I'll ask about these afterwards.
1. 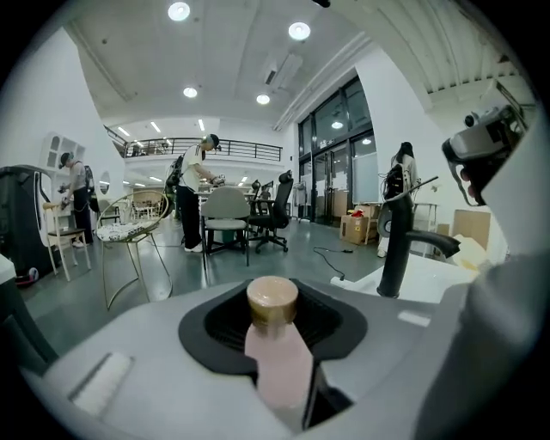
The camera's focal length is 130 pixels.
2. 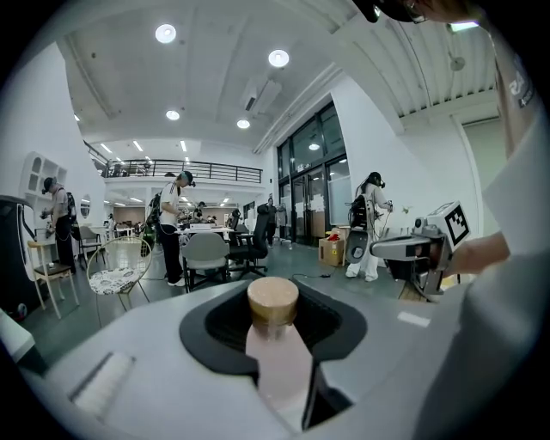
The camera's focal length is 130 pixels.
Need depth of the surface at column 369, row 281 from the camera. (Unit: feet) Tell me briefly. About 4.9 feet.
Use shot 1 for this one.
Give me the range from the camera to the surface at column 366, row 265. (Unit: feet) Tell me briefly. 4.2 feet, roughly.
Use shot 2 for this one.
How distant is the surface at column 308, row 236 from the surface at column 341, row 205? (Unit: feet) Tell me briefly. Best guess: 5.2 feet.
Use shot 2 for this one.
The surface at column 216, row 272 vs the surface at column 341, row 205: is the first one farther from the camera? no
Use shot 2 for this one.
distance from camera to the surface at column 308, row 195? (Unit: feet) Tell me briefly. Depth: 14.2 feet.
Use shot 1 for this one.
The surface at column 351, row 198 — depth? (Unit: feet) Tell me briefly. Approximately 10.6 feet.
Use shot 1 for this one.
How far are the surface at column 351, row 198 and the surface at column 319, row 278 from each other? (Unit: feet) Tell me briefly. Straight line: 9.7 feet.
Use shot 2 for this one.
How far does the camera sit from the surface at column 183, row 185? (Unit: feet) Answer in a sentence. I'd say 4.8 feet.
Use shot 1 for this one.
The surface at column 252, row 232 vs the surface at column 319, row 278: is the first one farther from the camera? yes
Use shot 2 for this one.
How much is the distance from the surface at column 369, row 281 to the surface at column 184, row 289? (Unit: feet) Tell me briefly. roughly 8.2 feet
